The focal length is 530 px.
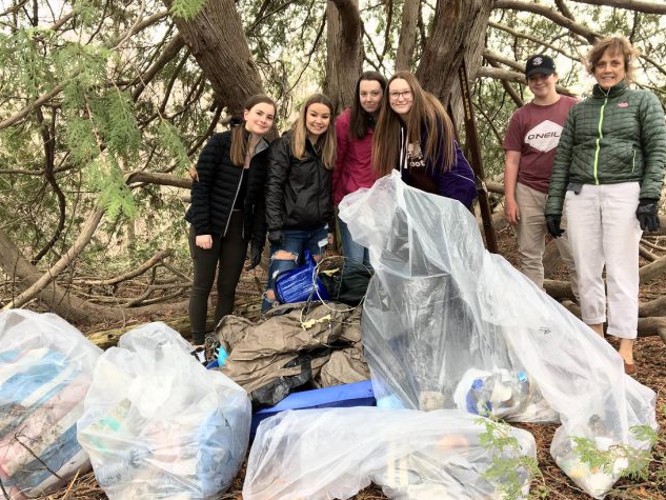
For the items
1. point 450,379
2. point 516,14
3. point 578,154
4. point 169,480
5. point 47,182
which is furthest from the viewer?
point 516,14

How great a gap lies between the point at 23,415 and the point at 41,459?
7.1 inches

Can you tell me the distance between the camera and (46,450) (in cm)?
202

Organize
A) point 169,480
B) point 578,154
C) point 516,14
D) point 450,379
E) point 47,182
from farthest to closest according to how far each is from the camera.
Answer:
point 516,14 > point 47,182 > point 578,154 > point 450,379 > point 169,480

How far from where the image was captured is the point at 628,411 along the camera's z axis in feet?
6.71

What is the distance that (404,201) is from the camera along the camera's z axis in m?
2.41

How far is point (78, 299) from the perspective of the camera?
13.5ft

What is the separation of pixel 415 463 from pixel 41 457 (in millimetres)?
1402

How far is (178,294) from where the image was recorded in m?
4.67

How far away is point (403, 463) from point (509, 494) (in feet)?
1.14

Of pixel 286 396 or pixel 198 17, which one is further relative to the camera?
pixel 198 17

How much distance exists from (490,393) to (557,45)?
4.90 meters

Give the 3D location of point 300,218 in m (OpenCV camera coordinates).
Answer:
(-0.19, -0.18, 3.02)

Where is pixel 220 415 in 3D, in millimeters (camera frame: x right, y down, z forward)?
(-427, 627, 2010)

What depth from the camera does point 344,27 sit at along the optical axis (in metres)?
3.73

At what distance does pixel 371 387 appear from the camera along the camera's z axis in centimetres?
229

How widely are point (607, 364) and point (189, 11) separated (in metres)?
2.09

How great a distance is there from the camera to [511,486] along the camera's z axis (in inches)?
66.2

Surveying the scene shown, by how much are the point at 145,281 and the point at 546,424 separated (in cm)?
416

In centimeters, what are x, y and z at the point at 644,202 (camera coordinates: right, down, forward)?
(143, -22, 246)

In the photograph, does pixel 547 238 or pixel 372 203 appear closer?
pixel 372 203

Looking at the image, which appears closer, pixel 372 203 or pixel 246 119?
pixel 372 203

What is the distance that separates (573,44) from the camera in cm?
561
